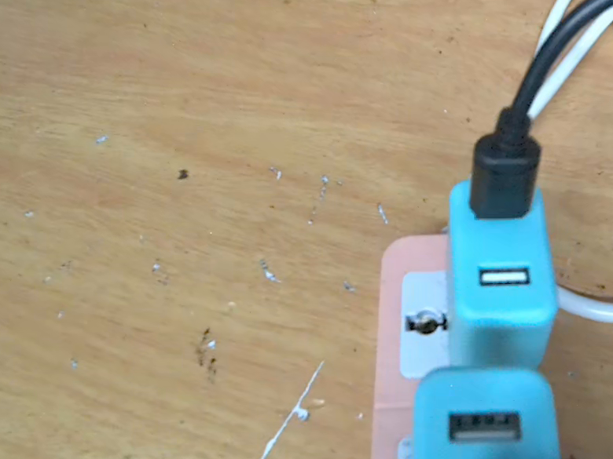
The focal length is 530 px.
Q: Depth reading at the point at (38, 242)? A rough figure will do.
A: Approximately 26 centimetres.
Q: what depth is the point at (211, 169) at
A rough figure will do.
A: Approximately 26 centimetres.
Q: Estimate the distance from the camera to the point at (133, 181). A rough figure will do.
A: Approximately 27 centimetres.
Q: How far is the point at (103, 260) located from the point at (413, 311)? A rough figure will do.
A: Approximately 14 centimetres.
Q: How far is the point at (331, 21) from me, looking through this camera? A rough figure will do.
A: Approximately 30 centimetres.
Q: Between the point at (38, 242) and the point at (133, 181), how far is it? A rough figure will do.
A: Approximately 4 centimetres.
